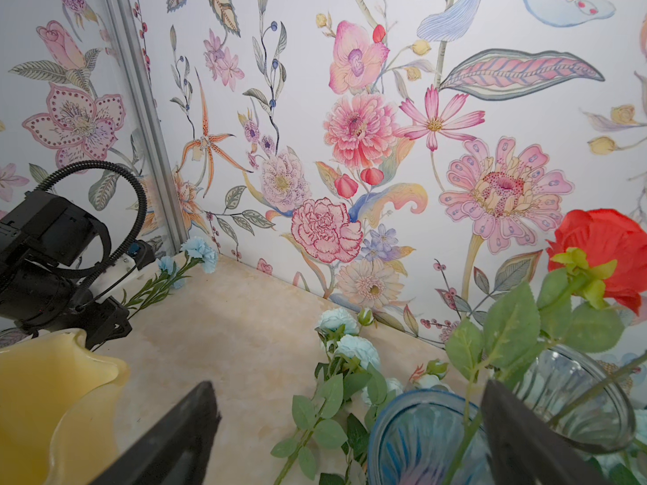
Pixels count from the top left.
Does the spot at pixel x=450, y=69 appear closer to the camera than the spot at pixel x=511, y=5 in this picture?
no

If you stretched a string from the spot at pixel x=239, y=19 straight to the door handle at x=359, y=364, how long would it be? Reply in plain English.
I don't see any door handle in this image.

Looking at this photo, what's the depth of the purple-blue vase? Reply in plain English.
The purple-blue vase is at a depth of 214 millimeters.

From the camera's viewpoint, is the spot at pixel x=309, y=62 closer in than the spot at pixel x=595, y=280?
no

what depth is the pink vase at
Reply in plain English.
This image doesn't seem to have a pink vase in it.

